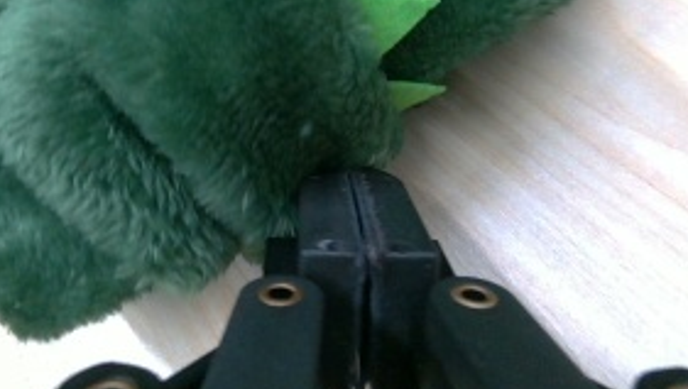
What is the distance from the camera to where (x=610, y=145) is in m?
0.13

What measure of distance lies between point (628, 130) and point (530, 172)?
2.4 cm

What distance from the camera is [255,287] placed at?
0.07 m

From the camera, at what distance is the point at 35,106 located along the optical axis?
7.9 cm

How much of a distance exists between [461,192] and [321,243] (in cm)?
5.9

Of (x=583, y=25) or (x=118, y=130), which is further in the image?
(x=583, y=25)

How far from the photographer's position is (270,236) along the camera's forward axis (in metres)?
0.09

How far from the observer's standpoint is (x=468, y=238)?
4.78 inches

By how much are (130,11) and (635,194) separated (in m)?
0.11

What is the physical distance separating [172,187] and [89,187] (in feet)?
0.05

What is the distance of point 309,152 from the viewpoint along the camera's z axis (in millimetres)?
90

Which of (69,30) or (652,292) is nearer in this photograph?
(69,30)

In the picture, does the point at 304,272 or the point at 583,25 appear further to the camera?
the point at 583,25

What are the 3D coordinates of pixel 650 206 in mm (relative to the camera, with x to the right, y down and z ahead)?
(65, 2, 120)

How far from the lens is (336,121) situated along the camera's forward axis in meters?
0.09

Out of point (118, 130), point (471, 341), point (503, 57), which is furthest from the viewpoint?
point (503, 57)

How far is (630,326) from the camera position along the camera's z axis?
111mm

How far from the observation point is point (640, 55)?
5.32 inches

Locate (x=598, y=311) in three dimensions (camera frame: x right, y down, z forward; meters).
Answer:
(0.051, 0.023, 0.113)

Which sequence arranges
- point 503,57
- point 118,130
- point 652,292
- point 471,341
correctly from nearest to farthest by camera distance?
point 471,341
point 118,130
point 652,292
point 503,57

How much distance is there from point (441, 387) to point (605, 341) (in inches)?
2.19

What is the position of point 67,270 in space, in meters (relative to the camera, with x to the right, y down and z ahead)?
(-0.051, 0.014, 0.094)
